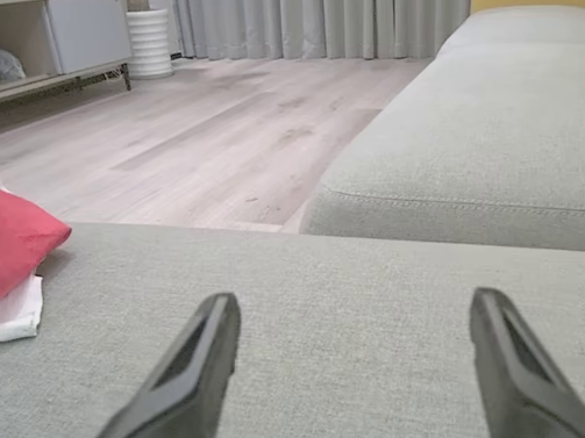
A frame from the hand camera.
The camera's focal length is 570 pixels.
> Estimate the real-world distance between point column 379, row 220 and point column 437, row 410.
Straight line: 15.5 inches.
> Of point column 437, row 410 and point column 127, row 18, is the latter farther from the camera? Answer yes or no.
Yes.
> how far away is point column 25, row 284 from the camera in this shot
Depth: 14.7 inches.
> What's the depth to point column 261, row 323?
12.6 inches or so.
> What's the as-the-crow-flies distance from point column 64, row 160 to point column 105, row 143?
Straight line: 8.1 inches.
